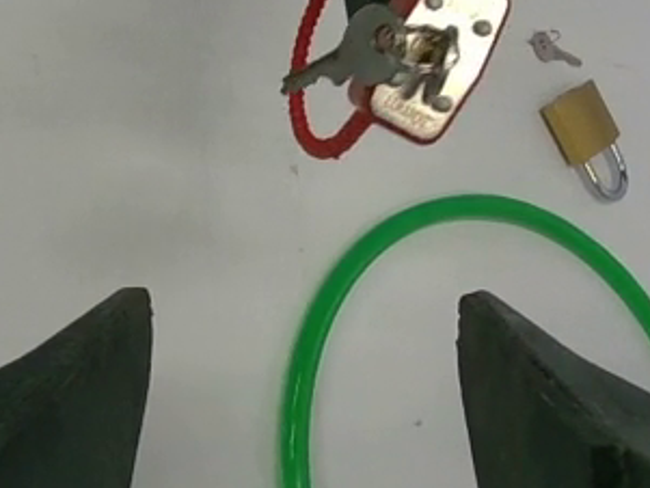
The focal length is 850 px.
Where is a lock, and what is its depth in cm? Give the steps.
Pixel: (579, 117)
Opposite edges: (565, 94), (619, 198)
Span in the image = √((619 − 565)² + (198 − 94)²) = 117 px
Real span ≈ 7.3 cm
Distance from the camera = focal length × real span ÷ span in the image = 850 × 7.3 ÷ 117 = 53.0 cm
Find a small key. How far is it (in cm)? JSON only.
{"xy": [545, 42], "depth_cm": 51.7}
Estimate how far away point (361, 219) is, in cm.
40.1
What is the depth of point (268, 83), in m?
0.391
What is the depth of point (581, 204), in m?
0.497
